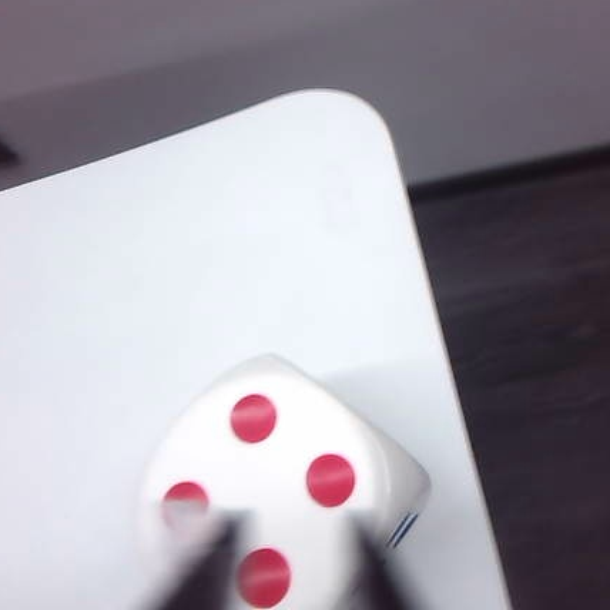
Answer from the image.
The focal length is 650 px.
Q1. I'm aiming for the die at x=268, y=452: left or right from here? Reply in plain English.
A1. Left, no doubt.

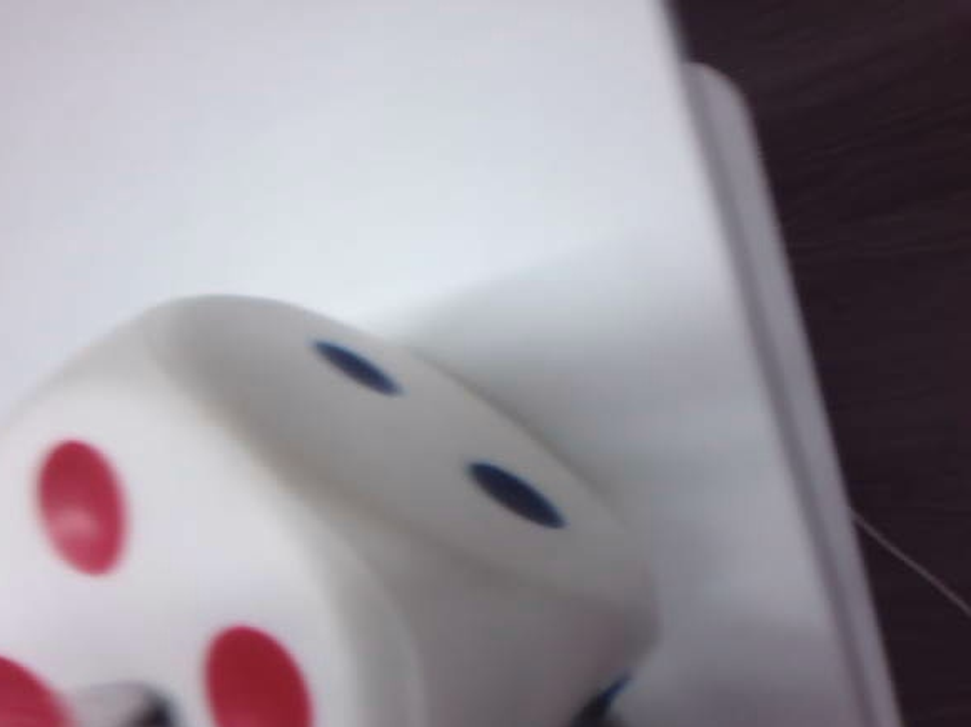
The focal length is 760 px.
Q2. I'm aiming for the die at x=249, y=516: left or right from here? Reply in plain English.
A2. Left, no doubt.

